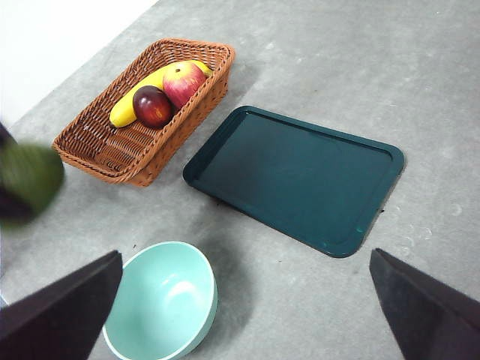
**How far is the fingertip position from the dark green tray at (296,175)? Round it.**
32 centimeters

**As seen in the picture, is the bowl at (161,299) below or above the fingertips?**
below

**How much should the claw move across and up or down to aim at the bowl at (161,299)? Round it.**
left 10 centimeters and down 20 centimeters

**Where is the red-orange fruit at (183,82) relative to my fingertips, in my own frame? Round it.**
left 10 centimeters, up 2 centimeters and forward 43 centimeters

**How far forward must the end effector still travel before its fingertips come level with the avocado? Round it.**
9 centimeters

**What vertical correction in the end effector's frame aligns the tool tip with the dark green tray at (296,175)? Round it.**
down 8 centimeters

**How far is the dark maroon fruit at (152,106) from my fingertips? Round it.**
45 centimeters

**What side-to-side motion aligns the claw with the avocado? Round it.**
left 14 centimeters

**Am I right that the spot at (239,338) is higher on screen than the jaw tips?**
no

